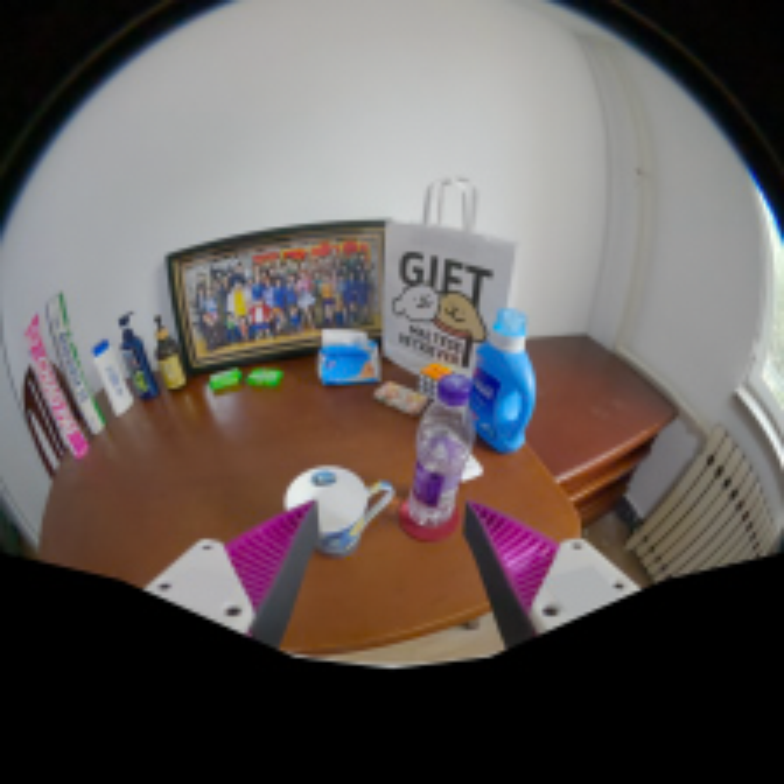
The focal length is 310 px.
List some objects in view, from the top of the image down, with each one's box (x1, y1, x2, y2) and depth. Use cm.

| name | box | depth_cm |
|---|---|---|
| white gift bag | [382, 178, 514, 374] | 59.8 |
| framed group photo | [168, 220, 385, 374] | 70.4 |
| blue detergent bottle | [469, 308, 536, 452] | 48.8 |
| dark pump bottle | [154, 315, 186, 388] | 60.5 |
| blue tissue pack | [318, 340, 382, 385] | 68.8 |
| green small packet | [245, 368, 284, 385] | 67.8 |
| green small packet | [210, 368, 242, 392] | 66.9 |
| clear plastic bottle | [406, 374, 476, 528] | 30.2 |
| snack packet | [374, 382, 430, 416] | 63.7 |
| white mug | [284, 466, 396, 556] | 30.8 |
| red round coaster | [399, 500, 462, 542] | 38.8 |

